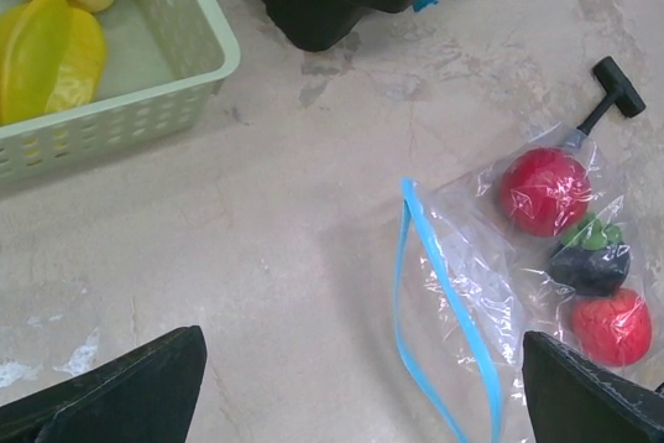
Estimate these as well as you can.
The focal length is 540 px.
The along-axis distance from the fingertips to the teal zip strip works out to 16.9 cm.
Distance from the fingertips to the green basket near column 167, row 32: 29.2 cm.
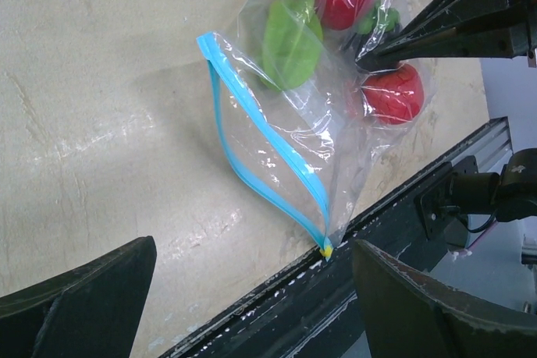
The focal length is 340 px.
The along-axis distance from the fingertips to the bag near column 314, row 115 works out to 21.5 cm.
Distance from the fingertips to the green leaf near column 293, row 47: 19.8 cm.
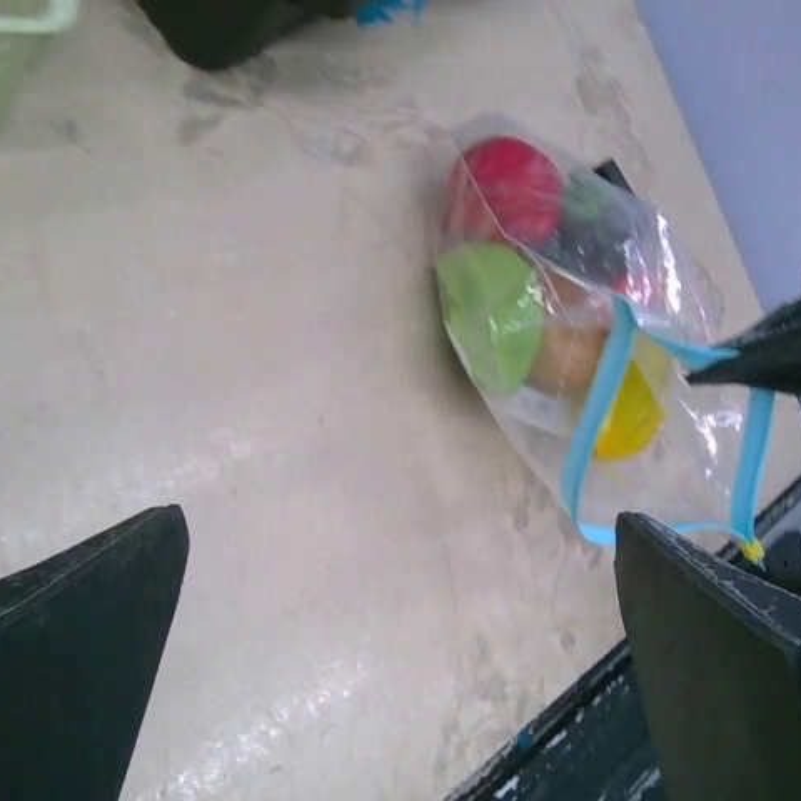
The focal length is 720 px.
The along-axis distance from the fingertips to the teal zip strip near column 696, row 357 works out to 17.1 cm.
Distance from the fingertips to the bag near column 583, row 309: 24.6 cm.
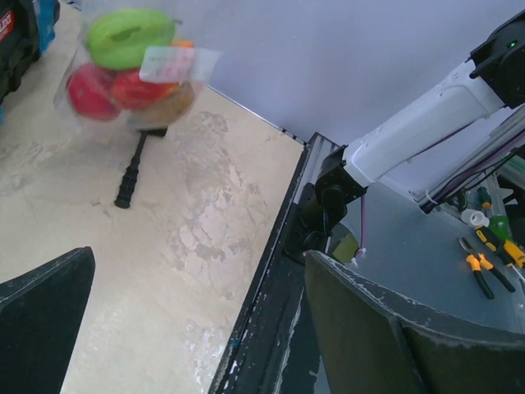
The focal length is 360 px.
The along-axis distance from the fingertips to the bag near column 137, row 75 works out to 29.0 cm.
